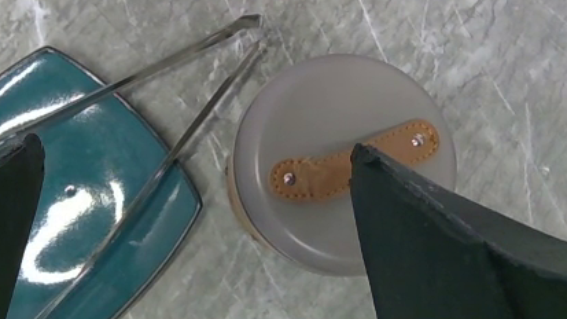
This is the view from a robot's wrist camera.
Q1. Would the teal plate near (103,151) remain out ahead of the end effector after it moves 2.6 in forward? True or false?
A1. True.

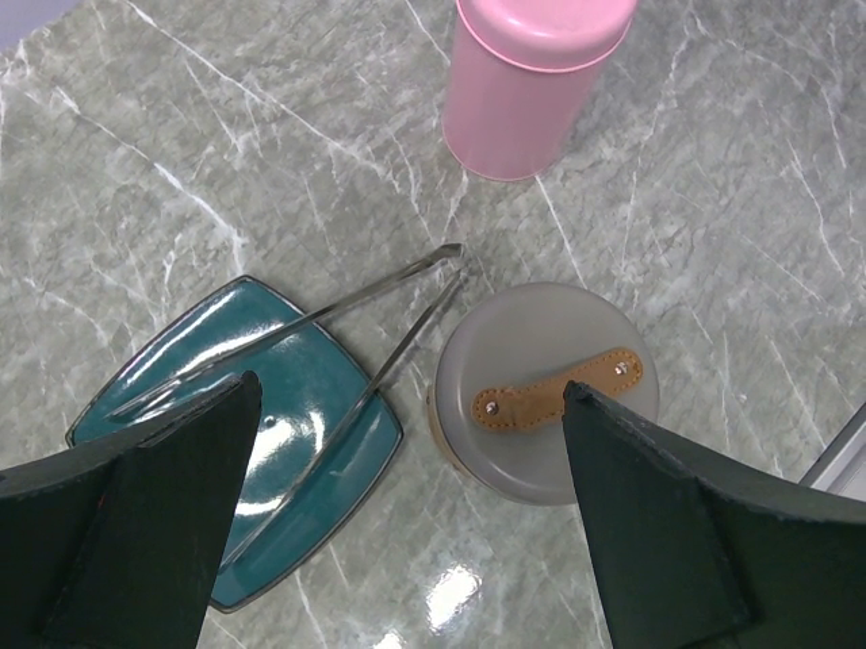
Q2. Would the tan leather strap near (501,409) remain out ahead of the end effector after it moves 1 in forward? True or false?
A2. True.

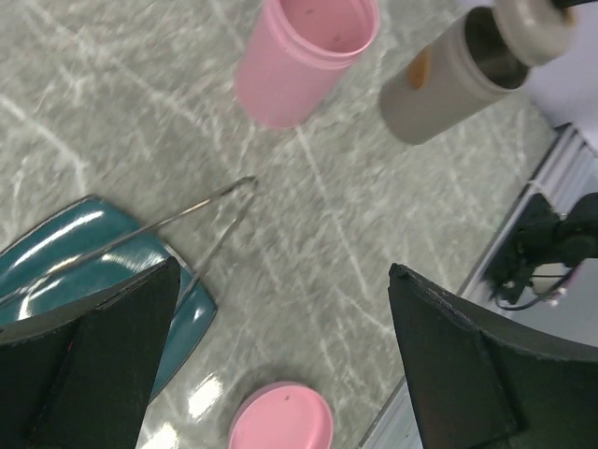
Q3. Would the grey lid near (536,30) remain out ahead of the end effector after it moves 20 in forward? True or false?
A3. False.

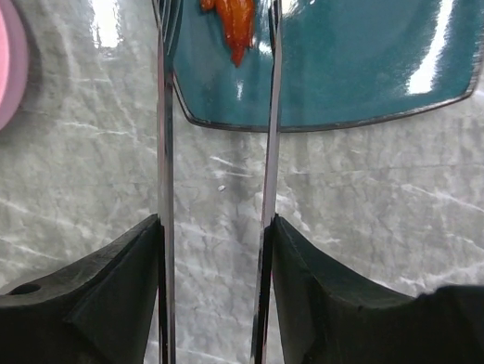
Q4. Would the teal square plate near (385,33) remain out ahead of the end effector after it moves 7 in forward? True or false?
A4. False.

